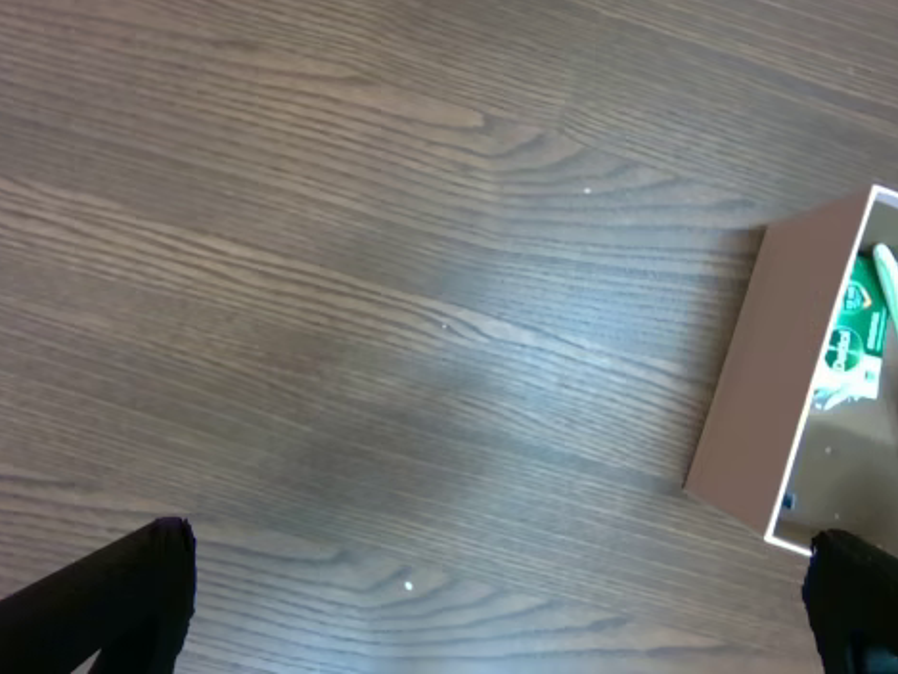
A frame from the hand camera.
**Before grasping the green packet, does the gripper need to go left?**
no

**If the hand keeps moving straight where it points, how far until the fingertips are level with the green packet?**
26.3 cm

